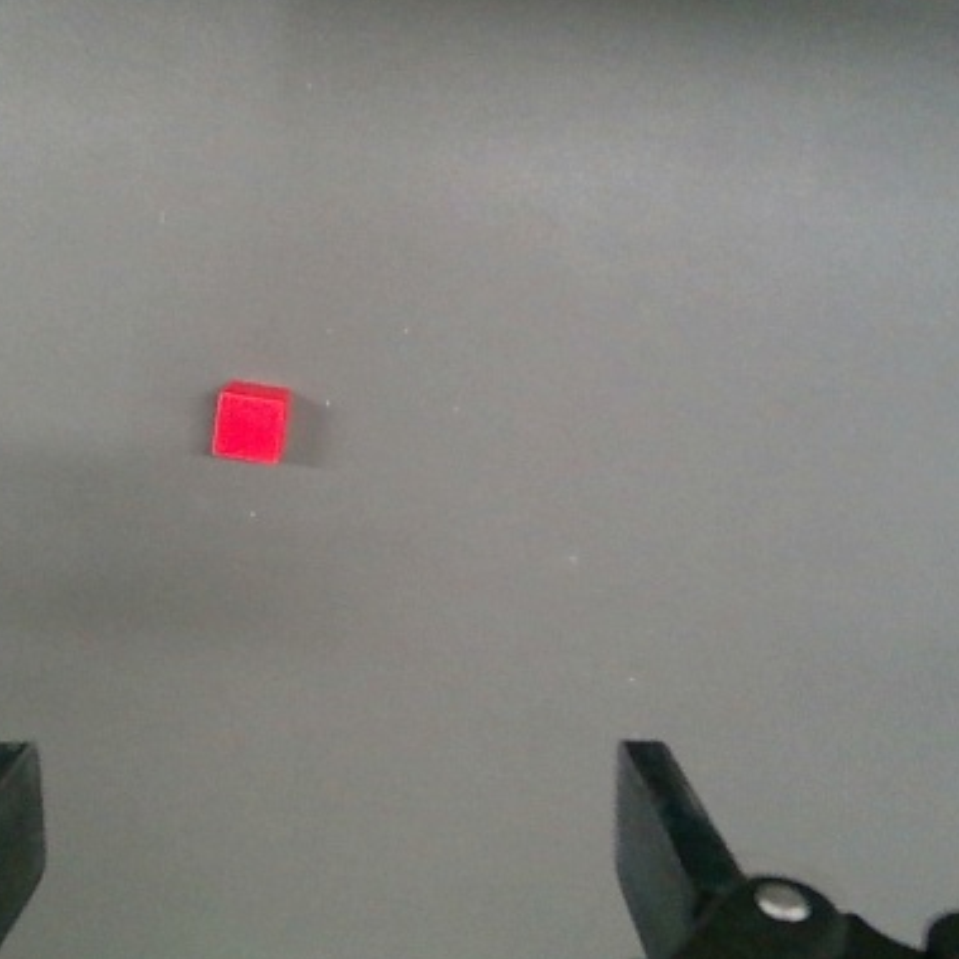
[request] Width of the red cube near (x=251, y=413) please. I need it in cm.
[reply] 4 centimeters
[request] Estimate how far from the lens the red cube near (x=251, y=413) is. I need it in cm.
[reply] 55 centimeters
